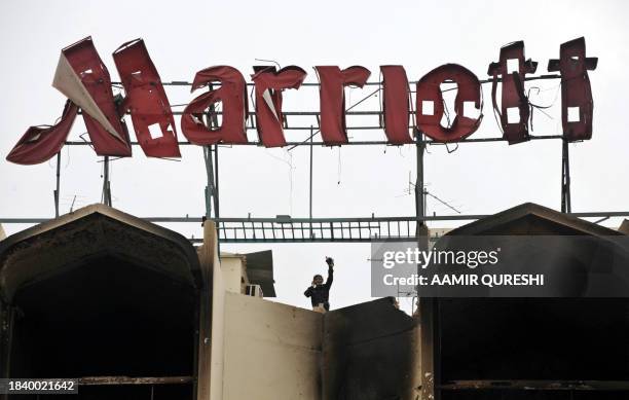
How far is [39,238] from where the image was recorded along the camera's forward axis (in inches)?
1057

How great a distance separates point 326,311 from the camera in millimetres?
32938

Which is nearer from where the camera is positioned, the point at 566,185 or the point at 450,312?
the point at 450,312

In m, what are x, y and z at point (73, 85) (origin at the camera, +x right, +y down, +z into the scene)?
(-6.07, -2.88, 38.59)

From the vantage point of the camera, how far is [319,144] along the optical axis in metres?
38.9

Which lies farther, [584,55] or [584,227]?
[584,55]

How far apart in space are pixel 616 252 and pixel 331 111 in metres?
14.0

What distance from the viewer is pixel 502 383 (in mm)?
27719

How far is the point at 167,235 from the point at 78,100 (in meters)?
12.7

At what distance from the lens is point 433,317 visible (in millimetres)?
27109

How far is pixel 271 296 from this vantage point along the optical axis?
134 feet

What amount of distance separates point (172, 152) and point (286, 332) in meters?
9.40

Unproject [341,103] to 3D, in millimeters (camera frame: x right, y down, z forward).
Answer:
(700, -2482, 39344)

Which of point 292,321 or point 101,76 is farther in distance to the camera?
point 101,76

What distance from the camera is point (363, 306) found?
31516 mm

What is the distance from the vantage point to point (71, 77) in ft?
127

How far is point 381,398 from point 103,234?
7167 millimetres

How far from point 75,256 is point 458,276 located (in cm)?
698

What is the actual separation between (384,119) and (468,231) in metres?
12.9

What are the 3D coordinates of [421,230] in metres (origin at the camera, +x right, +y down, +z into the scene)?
(1.91, 0.55, 27.25)

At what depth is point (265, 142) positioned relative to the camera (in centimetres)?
3881
